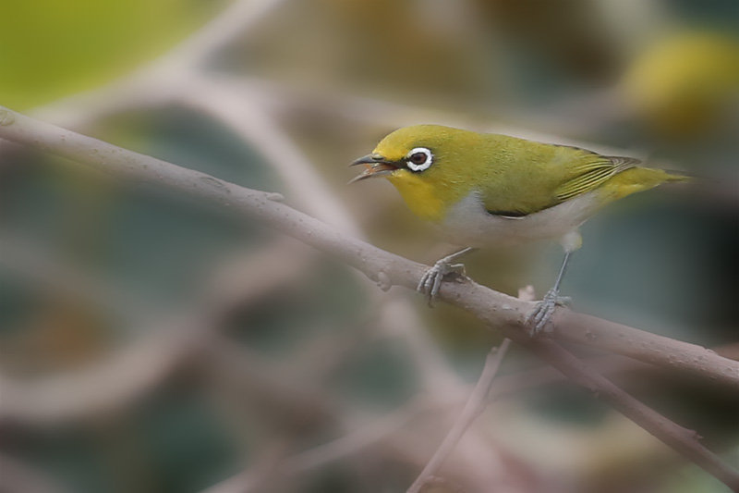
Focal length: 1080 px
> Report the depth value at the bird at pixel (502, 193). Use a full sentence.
From the lens, the bird at pixel (502, 193) is about 33.3cm away.
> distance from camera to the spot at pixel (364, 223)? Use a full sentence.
From the lens, the spot at pixel (364, 223) is about 34.3cm away.
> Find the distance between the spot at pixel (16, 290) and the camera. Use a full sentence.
The spot at pixel (16, 290) is at a depth of 33.5cm.
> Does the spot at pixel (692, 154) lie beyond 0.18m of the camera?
Yes.
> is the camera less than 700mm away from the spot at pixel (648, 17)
Yes.
